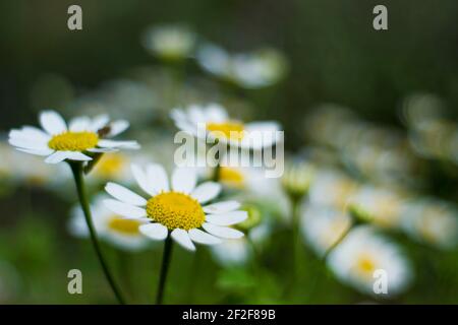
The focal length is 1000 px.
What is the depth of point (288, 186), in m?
0.19
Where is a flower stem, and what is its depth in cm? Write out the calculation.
Location: (91, 228)
Edge pixels: (72, 163), (119, 303)
Span in the image = √((119 - 72)² + (303 - 163)²) = 148 px
Actual span ≈ 2.3 cm
Distance = focal length · actual span / span in the image = 1000 · 2.3 / 148 = 15.5 cm
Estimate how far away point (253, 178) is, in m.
0.21
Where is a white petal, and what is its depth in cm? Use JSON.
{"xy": [125, 209], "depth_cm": 14.8}
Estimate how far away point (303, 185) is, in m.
0.19
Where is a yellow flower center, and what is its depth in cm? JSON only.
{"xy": [175, 210], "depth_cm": 15.0}
